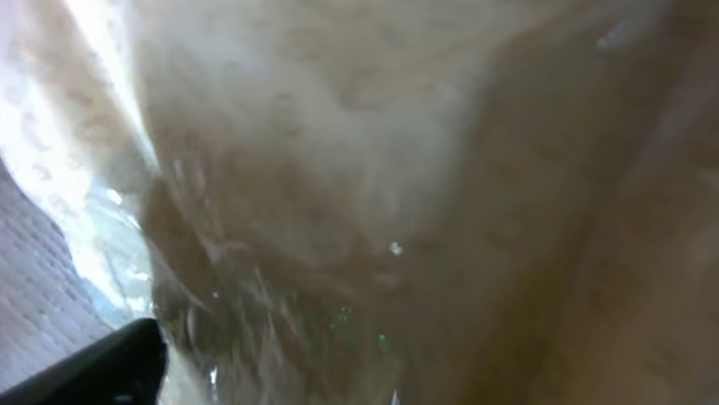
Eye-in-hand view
From where the camera stands, is pixel [67, 244] or pixel [43, 100] closer? Tell me briefly. Pixel [43, 100] sits closer.
What's the distance to pixel [115, 220] from the camera position? Tell me briefly. Its depth is about 8.5 cm.
Length of the straight line joining pixel [43, 100] and pixel [163, 370]? Tell me briefly. 6.2 cm or so.
What's the camera's distance to pixel [96, 110]? Tell me briefly. Pixel [96, 110] sits about 7.6 cm away.
Now determine: pixel [163, 370] or pixel [70, 15], which is farther from the camera? Tell me briefly. Looks like pixel [163, 370].
Kindly provide the distance between pixel [115, 220] and pixel [70, 15]. Tell me briefly. The distance is about 3.9 cm.
